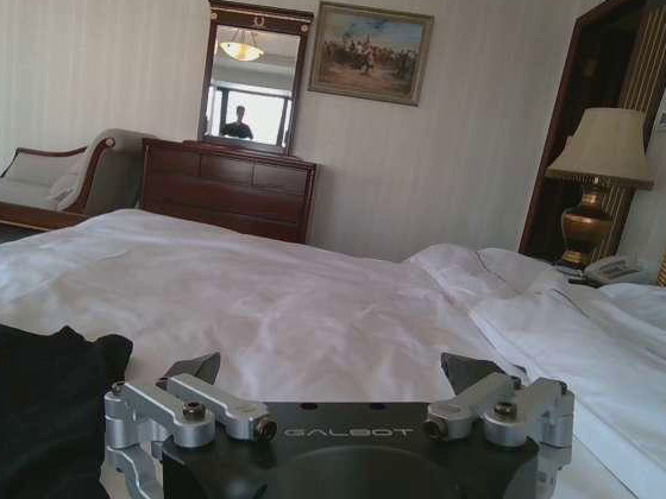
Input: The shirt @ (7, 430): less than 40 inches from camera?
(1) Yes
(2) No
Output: (1) Yes
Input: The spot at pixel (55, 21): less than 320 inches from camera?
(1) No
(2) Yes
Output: (2) Yes
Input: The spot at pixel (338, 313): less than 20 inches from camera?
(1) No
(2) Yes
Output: (1) No
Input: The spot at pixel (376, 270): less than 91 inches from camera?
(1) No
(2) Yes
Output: (2) Yes
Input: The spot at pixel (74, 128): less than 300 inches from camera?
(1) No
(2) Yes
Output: (2) Yes
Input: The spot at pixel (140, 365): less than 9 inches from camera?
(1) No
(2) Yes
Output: (1) No
